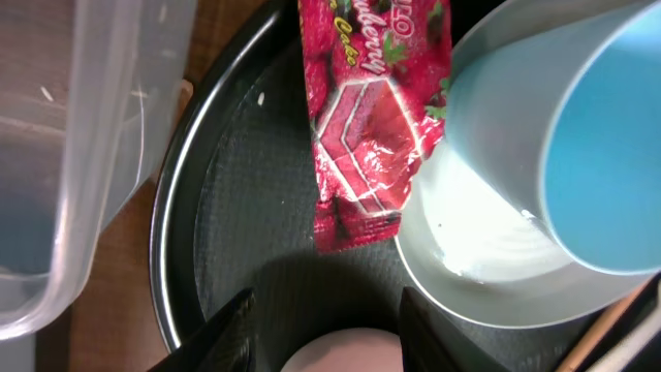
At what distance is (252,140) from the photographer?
15.9 cm

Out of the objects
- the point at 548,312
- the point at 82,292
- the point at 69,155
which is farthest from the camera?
the point at 548,312

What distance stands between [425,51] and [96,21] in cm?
13.1

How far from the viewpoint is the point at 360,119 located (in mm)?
124

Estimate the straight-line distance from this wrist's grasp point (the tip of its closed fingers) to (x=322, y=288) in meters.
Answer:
0.101

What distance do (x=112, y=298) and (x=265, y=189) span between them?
0.107m

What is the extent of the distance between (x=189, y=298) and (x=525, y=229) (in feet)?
0.629

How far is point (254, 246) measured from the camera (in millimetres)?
178

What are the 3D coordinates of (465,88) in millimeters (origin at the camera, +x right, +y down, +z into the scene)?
(54, -39, 133)

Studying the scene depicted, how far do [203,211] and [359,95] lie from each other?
0.098 m

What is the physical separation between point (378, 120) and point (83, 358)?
8.48 inches

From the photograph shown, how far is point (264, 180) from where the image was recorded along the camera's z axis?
0.167 meters

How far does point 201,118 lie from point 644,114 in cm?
16.4

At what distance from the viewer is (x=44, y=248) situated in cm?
16.5

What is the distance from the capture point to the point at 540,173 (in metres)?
0.084

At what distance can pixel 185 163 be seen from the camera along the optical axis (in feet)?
0.475

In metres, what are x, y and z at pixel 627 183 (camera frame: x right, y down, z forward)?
(0.104, -0.001, 0.117)

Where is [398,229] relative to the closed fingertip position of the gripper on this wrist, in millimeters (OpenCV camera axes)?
(30, -15, 51)

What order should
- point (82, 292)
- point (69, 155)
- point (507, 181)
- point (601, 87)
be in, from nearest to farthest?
point (507, 181), point (601, 87), point (69, 155), point (82, 292)

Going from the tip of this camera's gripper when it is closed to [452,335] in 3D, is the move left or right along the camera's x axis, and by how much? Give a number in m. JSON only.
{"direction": "right", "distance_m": 0.025}

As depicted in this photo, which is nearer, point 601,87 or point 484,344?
point 601,87

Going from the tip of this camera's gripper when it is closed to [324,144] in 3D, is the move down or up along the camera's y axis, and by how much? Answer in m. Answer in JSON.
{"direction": "up", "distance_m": 0.050}

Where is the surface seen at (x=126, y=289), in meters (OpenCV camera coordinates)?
(-0.112, 0.056, 0.181)

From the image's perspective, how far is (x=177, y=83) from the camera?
14.8 centimetres

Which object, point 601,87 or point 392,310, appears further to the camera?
point 392,310

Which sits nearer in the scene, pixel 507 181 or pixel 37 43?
pixel 507 181

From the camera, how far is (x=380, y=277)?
19.5cm
